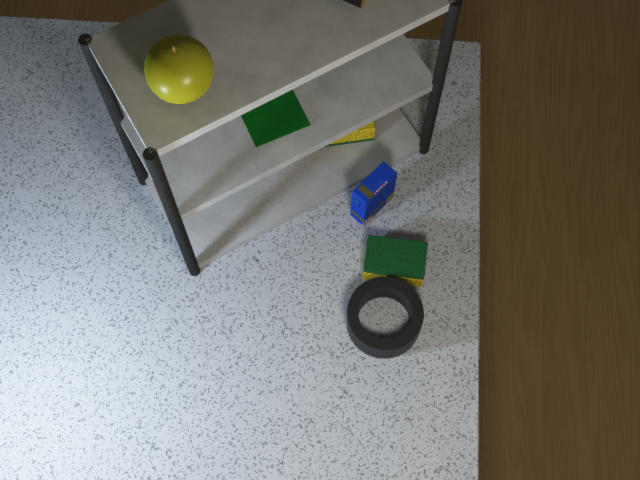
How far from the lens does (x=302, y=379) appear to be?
1338 mm

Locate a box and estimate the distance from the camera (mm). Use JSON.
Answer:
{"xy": [373, 193], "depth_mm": 1348}

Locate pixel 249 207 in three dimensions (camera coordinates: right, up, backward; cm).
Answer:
(-10.5, 4.9, -141.8)

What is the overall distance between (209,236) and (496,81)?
4.137ft

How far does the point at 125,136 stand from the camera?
4.266 feet

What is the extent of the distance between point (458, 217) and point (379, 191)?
0.148 m

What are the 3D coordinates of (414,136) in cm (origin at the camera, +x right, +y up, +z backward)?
(14.6, 15.9, -146.1)

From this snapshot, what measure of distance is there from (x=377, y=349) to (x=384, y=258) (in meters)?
0.137

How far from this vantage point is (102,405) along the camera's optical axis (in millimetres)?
1326

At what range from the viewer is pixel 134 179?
1452mm

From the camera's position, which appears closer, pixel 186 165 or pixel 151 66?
pixel 151 66

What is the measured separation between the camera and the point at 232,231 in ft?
4.608

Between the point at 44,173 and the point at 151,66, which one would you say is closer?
the point at 151,66

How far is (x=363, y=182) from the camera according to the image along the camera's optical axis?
1354 mm

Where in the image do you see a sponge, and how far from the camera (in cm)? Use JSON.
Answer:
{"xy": [395, 259], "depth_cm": 136.2}

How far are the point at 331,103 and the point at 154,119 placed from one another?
299 mm

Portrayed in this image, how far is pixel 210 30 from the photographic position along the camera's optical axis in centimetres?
109.7

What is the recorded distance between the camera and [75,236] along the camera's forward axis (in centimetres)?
141.9

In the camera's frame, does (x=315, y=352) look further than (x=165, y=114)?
Yes
